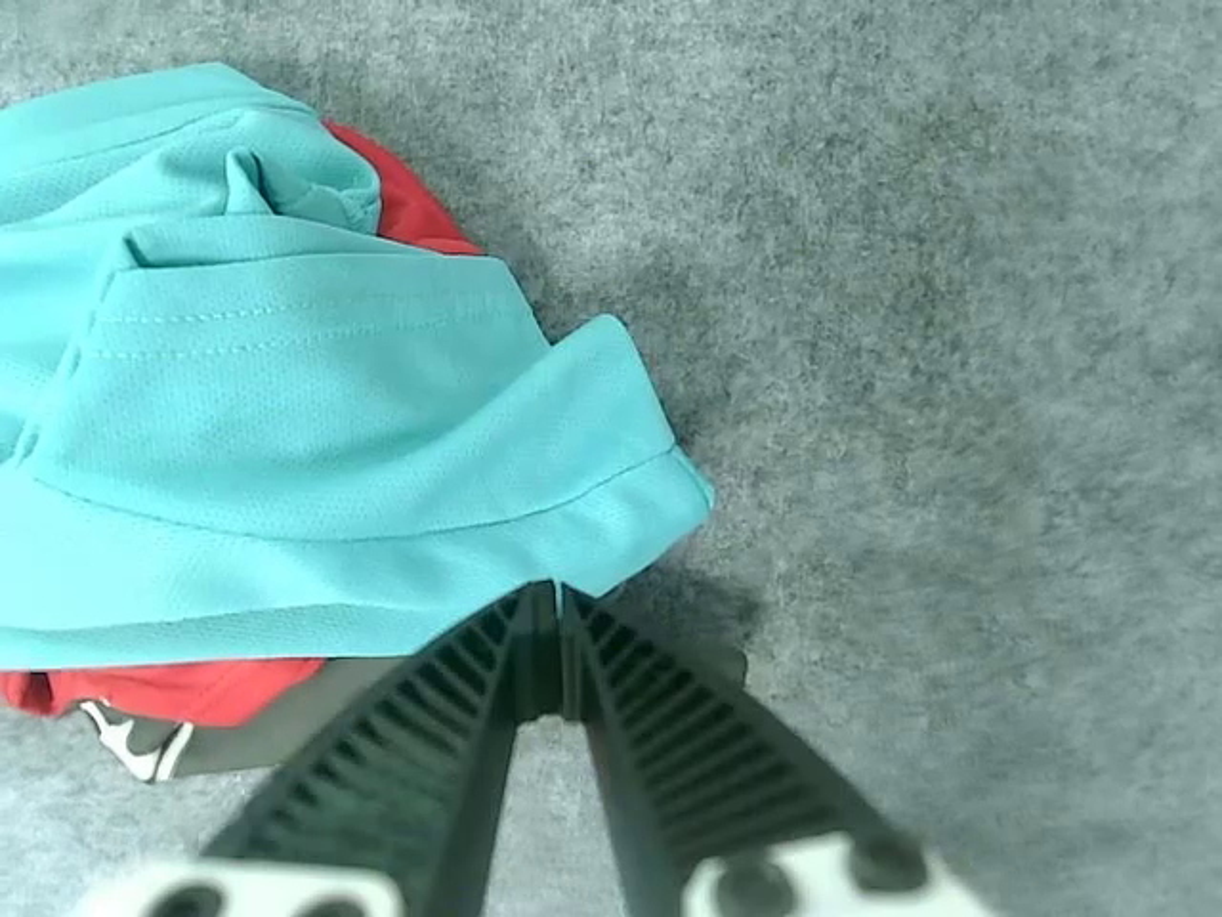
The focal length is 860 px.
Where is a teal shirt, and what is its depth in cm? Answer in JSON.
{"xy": [287, 423], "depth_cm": 17.4}
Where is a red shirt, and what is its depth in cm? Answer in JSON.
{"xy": [401, 199], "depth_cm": 22.7}
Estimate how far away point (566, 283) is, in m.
0.257
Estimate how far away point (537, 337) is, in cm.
23.5
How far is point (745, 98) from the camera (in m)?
0.252
